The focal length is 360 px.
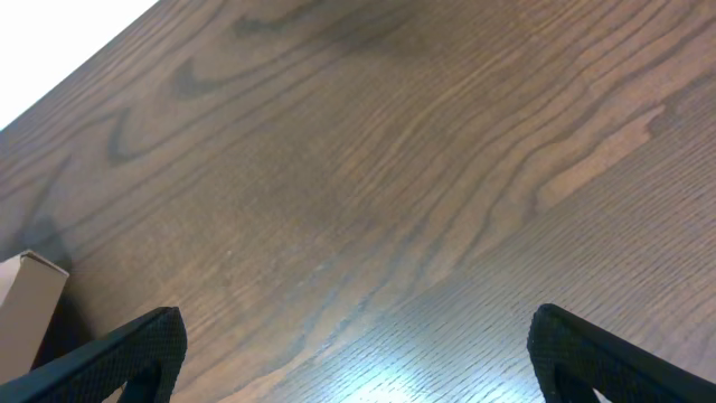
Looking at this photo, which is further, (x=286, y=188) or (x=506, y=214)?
(x=286, y=188)

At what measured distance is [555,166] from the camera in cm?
28.6

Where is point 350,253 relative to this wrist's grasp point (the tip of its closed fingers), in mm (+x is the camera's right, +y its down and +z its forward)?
(-3, 10, 212)

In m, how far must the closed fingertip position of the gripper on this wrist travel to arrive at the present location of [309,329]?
0.232

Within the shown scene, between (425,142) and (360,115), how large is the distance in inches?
2.32

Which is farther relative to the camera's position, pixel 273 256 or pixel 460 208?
pixel 273 256

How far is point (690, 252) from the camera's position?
27.2 centimetres

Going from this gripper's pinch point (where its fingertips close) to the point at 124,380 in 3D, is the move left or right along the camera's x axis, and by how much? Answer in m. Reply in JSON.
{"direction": "left", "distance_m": 0.047}

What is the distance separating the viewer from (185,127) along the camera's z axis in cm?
32.7

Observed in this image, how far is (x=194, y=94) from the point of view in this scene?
0.327 meters

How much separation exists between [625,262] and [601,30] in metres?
0.182

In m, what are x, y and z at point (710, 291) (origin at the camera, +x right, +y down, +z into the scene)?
(0.267, 0.069, 0.270)

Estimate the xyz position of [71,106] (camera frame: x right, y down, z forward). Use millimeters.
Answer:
(-270, -89, 342)

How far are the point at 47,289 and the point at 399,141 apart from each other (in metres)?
0.326

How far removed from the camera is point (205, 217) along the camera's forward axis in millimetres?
324

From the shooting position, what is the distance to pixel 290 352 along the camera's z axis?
312mm

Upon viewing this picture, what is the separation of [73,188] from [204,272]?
15.4 centimetres

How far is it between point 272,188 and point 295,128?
56 mm

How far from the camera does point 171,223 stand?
32.8 centimetres

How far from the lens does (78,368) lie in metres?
0.062

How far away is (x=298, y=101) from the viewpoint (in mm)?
314

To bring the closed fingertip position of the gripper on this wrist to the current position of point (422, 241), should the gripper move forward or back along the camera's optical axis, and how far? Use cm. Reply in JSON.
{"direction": "forward", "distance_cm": 20.4}

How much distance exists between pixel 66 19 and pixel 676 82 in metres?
0.488

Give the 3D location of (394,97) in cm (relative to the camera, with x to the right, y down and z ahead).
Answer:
(3.3, -8.5, 30.3)
